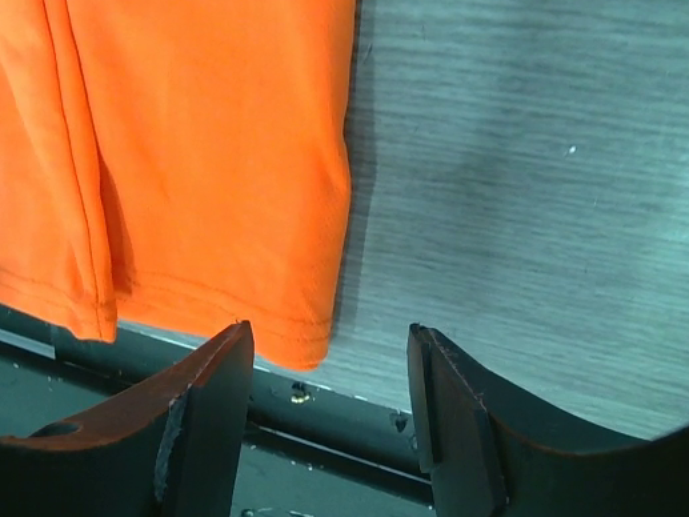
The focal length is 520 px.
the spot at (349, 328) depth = 19.7 cm
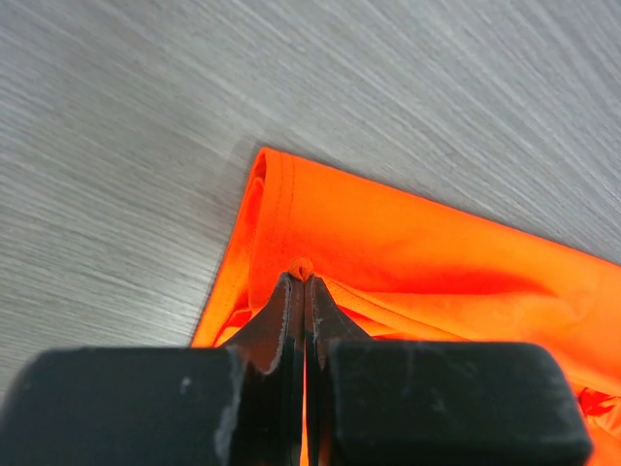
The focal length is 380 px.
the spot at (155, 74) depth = 17.4 cm
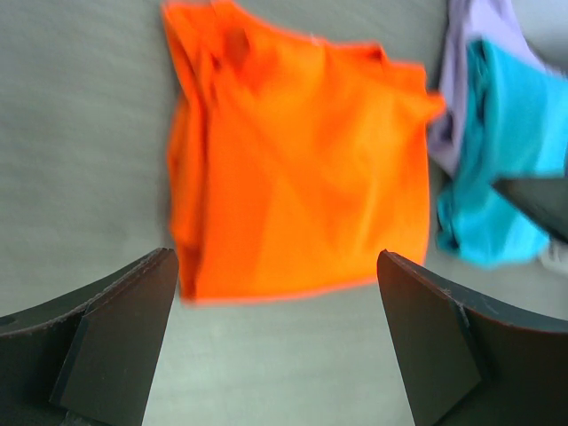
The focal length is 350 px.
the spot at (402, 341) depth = 11.9 cm
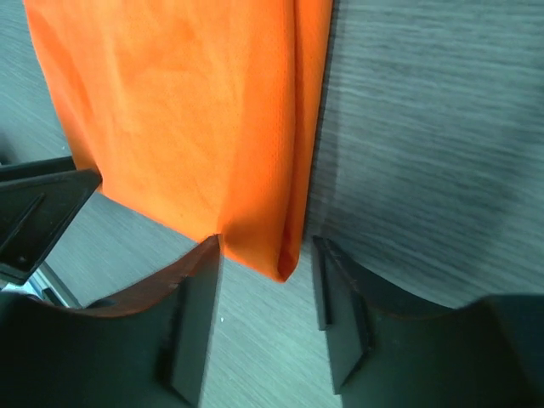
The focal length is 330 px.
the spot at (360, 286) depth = 8.7 cm
